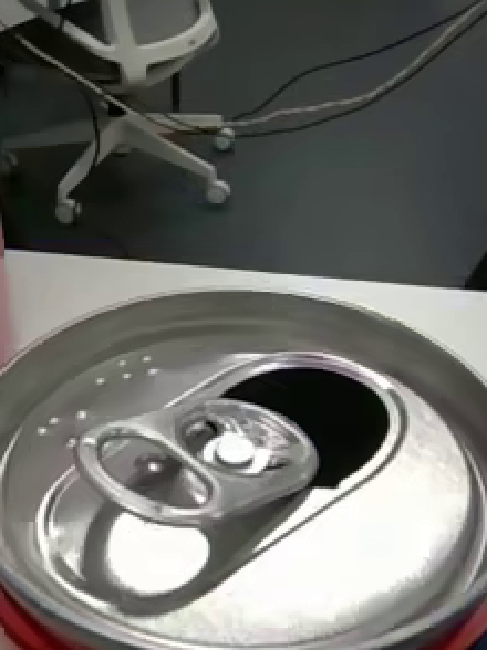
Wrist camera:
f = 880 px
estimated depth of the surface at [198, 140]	2.7 m
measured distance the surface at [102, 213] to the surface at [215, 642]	2.3 m
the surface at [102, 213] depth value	2.3 m
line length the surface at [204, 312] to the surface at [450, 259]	2.1 m
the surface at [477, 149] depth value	2.8 m
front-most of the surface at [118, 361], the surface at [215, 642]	the surface at [215, 642]
